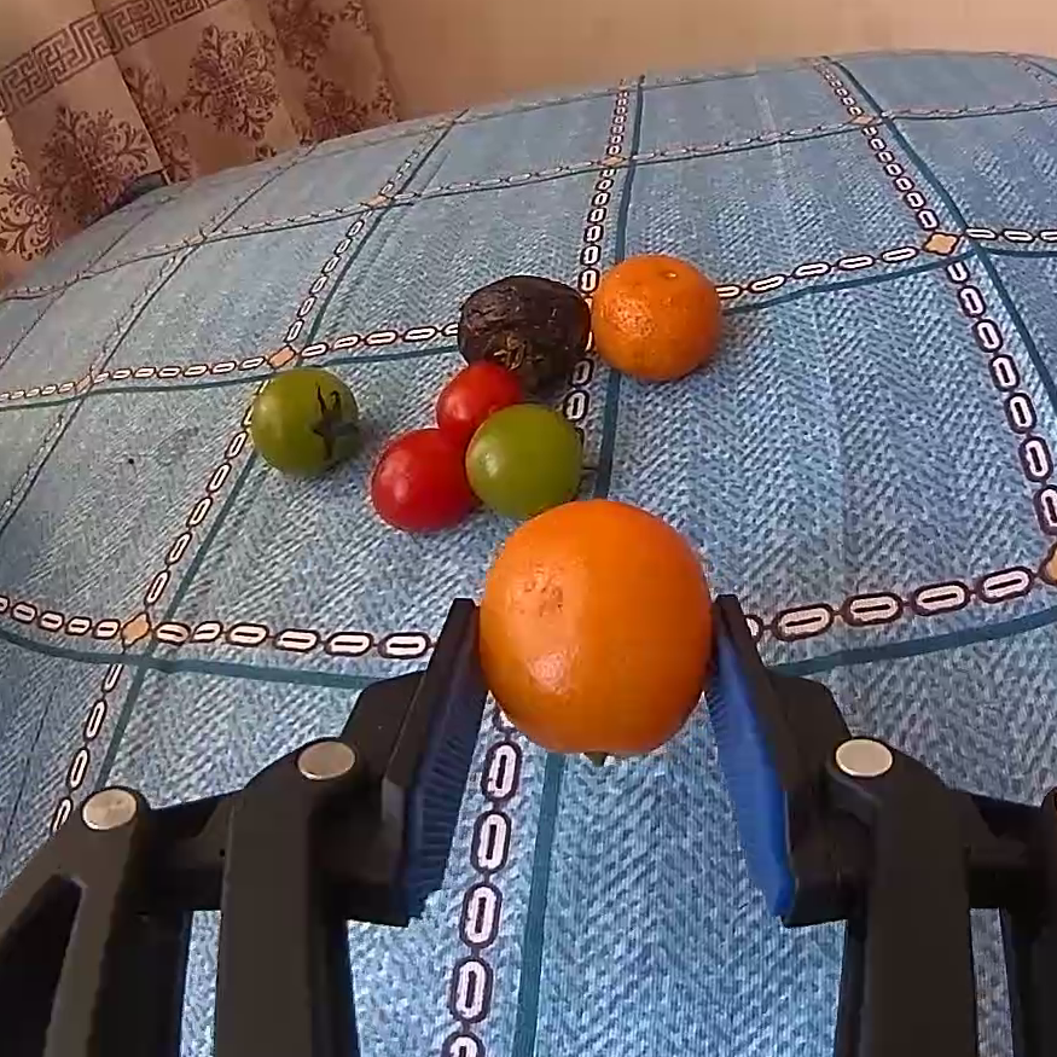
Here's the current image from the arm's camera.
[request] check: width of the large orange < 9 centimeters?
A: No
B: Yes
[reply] B
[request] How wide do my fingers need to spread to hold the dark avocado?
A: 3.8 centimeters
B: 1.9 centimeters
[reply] A
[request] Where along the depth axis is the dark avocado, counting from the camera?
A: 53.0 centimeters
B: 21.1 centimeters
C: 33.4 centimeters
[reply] B
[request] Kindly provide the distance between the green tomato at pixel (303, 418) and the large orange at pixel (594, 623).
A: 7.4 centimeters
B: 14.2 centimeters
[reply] B
